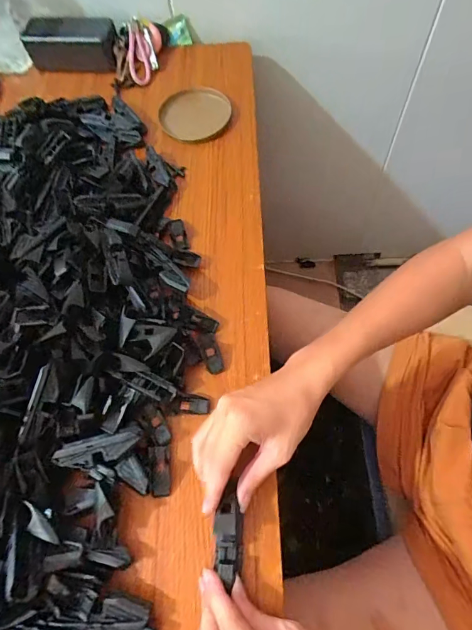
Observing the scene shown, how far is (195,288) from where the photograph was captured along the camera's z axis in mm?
423

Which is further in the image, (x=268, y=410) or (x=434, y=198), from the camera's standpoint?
(x=434, y=198)

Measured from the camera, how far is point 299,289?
1.14m

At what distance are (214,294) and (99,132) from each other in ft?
0.96

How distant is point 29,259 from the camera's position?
0.37m

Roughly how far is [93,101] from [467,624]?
779 mm

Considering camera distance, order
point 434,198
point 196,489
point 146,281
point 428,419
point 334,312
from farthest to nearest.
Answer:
point 434,198, point 334,312, point 428,419, point 146,281, point 196,489

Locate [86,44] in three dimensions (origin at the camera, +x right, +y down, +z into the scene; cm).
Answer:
(-22.4, -40.3, 57.9)

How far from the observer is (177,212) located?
0.47 metres

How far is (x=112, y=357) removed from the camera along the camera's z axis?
0.36 m

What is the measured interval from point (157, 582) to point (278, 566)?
0.10m

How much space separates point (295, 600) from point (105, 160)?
0.56 m

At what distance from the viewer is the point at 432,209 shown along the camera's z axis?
1016 millimetres

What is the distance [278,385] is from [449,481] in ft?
0.90

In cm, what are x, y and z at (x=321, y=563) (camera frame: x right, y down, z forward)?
(13.5, 38.9, 60.9)

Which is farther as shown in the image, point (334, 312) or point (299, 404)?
point (334, 312)

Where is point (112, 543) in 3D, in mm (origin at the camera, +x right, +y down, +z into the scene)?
(-98, 181, 307)

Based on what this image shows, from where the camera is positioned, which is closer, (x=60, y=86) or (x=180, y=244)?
(x=180, y=244)

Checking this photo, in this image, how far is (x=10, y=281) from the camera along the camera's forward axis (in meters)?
0.37

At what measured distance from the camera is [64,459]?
317mm

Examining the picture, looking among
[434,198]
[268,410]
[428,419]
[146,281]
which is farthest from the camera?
[434,198]

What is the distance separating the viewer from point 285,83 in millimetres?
775

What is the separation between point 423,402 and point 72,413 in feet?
1.41
